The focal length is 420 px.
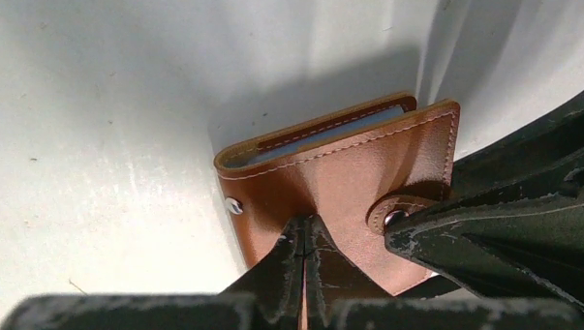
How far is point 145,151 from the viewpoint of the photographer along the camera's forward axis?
4.75 inches

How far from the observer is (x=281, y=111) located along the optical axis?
13.0 centimetres

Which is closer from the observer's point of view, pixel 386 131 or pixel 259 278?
pixel 259 278

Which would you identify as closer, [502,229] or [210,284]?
[502,229]

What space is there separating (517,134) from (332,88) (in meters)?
0.072

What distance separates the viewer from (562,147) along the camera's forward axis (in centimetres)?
12.8

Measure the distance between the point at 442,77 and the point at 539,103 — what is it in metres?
0.064

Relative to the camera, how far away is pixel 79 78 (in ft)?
0.336

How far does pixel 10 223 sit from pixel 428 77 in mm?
137

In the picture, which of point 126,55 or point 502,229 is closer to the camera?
point 126,55

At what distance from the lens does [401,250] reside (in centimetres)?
16.6

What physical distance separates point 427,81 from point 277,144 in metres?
0.058

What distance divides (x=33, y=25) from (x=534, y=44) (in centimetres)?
16.1

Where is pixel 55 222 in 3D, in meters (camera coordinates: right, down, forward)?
(-0.069, 0.017, 0.124)

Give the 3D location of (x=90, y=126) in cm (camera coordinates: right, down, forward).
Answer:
(-5.2, -1.0, 11.0)

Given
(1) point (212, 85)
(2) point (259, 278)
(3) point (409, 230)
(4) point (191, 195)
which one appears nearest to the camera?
(2) point (259, 278)

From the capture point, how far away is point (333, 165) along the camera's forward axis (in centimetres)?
13.7

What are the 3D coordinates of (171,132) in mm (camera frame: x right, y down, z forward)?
(-34, -9, 120)

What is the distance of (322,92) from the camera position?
131 millimetres

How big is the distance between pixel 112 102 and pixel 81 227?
0.145ft

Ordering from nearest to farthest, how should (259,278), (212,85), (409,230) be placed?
(259,278)
(212,85)
(409,230)

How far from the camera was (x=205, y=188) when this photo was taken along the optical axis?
0.137 metres

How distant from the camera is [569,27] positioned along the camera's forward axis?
6.14 inches
